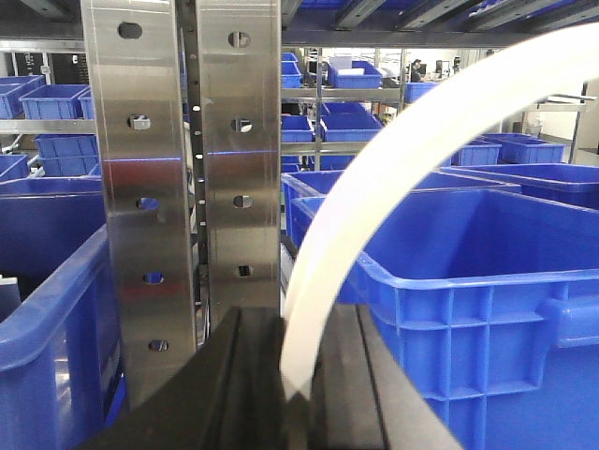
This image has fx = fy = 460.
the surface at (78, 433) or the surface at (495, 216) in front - the surface at (78, 433)
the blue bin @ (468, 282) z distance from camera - 0.287 meters
